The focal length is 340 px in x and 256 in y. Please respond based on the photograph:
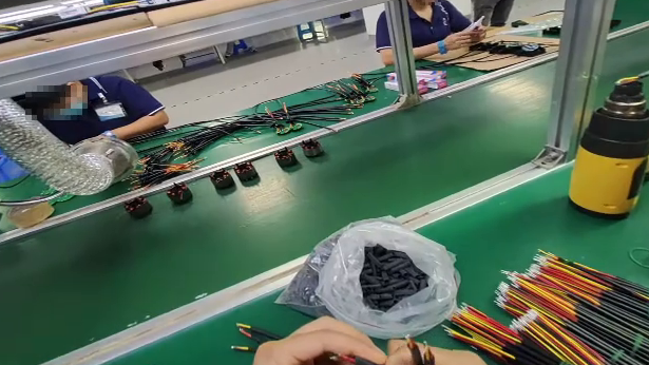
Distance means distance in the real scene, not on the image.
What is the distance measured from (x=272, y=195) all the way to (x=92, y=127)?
0.801 meters

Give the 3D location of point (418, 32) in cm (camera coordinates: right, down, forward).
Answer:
(40.6, -82.9, 129.0)

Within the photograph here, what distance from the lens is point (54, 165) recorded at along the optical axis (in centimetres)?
58.8

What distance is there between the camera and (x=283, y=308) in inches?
21.17

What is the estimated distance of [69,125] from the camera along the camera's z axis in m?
1.051

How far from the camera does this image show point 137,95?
3.736ft

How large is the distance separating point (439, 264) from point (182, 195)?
0.578 meters

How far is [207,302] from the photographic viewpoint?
576mm

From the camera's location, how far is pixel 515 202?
0.618 m

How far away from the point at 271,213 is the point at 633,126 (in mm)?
646

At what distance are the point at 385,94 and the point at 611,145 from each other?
28.21 inches

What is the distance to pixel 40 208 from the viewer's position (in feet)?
2.807

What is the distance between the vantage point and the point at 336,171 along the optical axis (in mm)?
854

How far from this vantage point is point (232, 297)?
575mm

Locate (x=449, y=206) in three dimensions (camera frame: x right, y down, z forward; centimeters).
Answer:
(21.3, 4.8, 63.8)

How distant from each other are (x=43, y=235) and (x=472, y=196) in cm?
96.7

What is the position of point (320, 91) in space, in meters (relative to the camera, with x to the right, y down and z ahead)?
(-0.013, -0.445, 1.194)

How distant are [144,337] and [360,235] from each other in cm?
36.5
